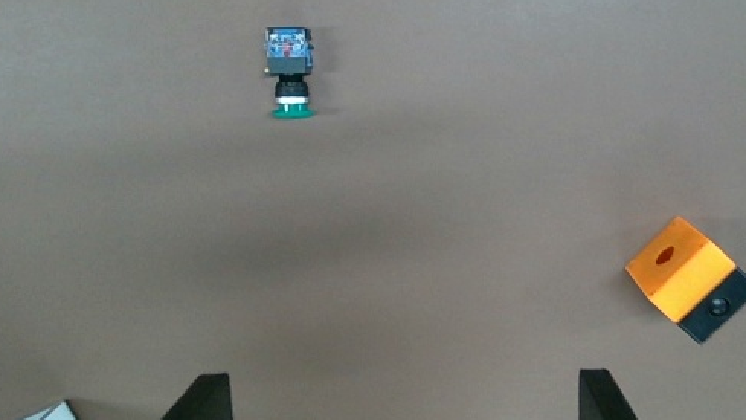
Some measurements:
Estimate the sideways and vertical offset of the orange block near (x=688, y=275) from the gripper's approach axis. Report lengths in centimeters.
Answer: Right by 21.7 centimeters / down by 6.9 centimeters
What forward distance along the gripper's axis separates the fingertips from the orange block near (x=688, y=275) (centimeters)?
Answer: About 31.7 centimeters
